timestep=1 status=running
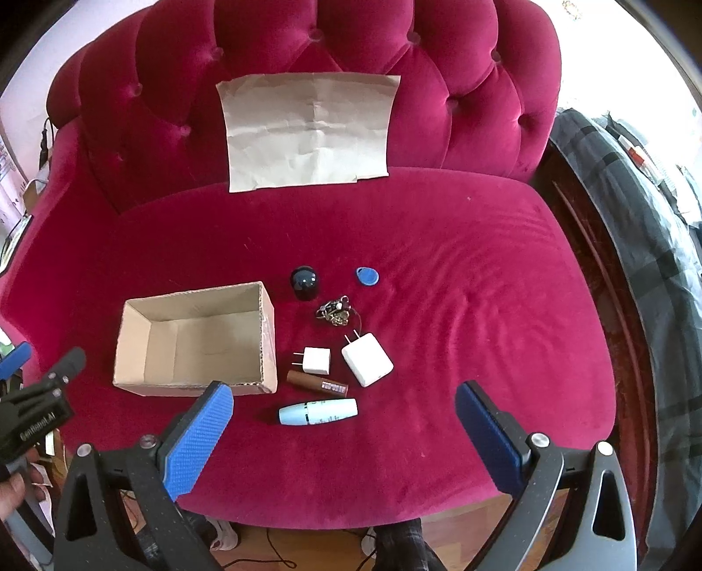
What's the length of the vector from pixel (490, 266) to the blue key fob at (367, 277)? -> My estimate is 19.8 centimetres.
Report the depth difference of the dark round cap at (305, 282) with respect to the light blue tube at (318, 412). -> The dark round cap at (305, 282) is 4.8 centimetres farther back.
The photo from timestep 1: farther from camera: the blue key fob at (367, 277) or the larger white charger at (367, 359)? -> It would be the blue key fob.
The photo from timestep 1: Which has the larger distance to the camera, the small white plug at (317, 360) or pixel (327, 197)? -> That's pixel (327, 197).
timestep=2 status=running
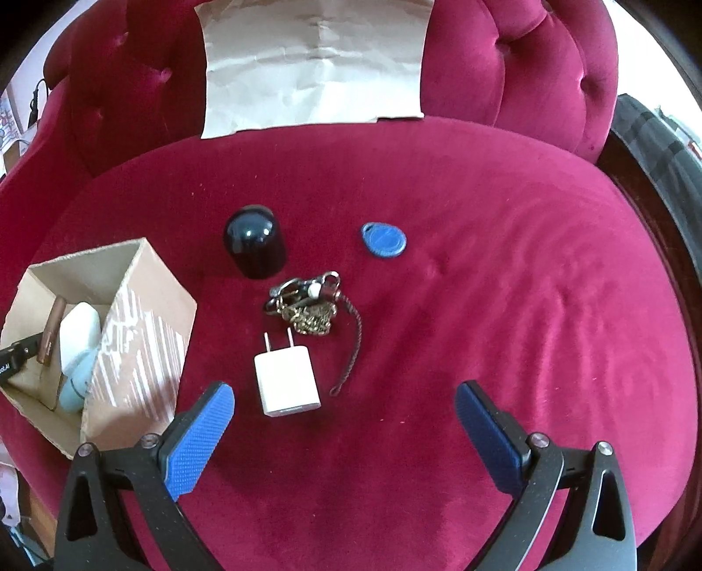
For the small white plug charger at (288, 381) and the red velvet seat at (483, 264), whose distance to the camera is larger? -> the red velvet seat
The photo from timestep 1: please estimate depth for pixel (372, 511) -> About 25.2 centimetres.
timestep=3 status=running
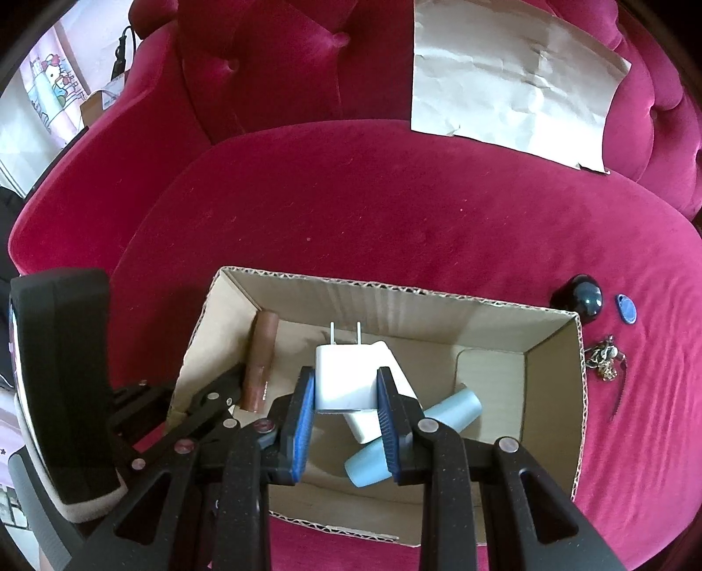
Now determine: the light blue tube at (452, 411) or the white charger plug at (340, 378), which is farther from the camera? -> That would be the light blue tube.
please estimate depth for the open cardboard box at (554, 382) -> 11.8 centimetres or so.
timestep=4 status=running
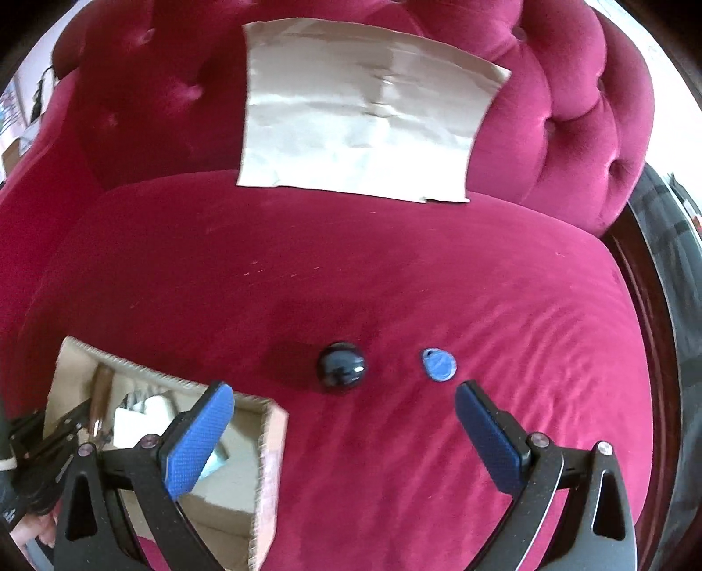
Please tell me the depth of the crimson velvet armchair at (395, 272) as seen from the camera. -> Approximately 26.4 centimetres.
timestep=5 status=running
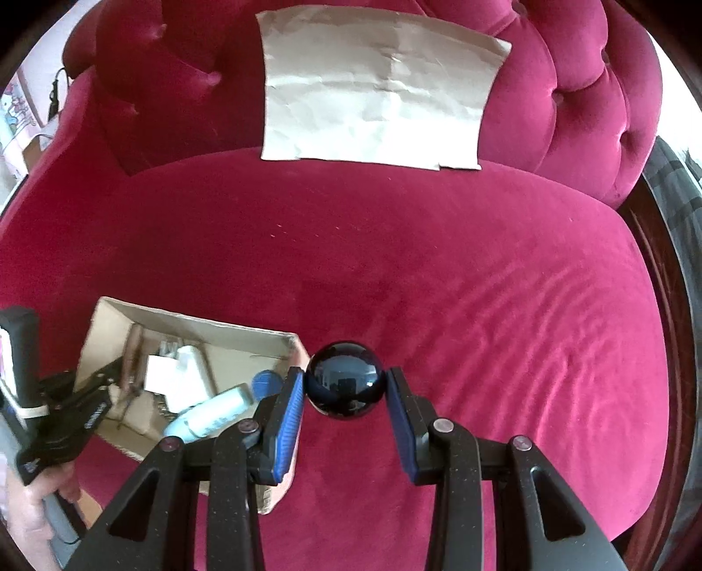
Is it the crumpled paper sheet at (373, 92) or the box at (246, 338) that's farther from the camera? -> That's the crumpled paper sheet.
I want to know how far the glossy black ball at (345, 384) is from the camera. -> That's 10.9 centimetres.
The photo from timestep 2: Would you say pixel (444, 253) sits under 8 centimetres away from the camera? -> no
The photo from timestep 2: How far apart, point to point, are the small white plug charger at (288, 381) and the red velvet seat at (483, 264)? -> roughly 15.1 centimetres
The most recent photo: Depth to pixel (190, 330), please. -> Close to 20.1 centimetres.
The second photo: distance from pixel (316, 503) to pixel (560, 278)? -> ~22.9 centimetres
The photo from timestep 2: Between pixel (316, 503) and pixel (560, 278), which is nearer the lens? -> pixel (316, 503)
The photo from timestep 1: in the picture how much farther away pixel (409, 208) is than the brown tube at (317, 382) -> Pixel (409, 208) is farther by 11.8 centimetres.
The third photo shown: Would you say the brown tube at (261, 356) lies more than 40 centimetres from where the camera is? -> no
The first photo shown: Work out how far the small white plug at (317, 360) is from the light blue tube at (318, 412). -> 6.1 centimetres
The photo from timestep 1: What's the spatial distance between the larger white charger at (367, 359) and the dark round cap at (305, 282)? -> It's about 12.2 centimetres.
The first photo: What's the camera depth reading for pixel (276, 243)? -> It's 40.7 centimetres away.
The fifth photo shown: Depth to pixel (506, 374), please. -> I'd estimate 21.1 centimetres.
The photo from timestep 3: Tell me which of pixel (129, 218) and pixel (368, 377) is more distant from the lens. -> I think pixel (129, 218).
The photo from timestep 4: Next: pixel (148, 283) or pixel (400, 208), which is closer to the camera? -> Pretty sure it's pixel (148, 283).
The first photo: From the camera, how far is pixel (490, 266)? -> Looks like 37.9 centimetres.
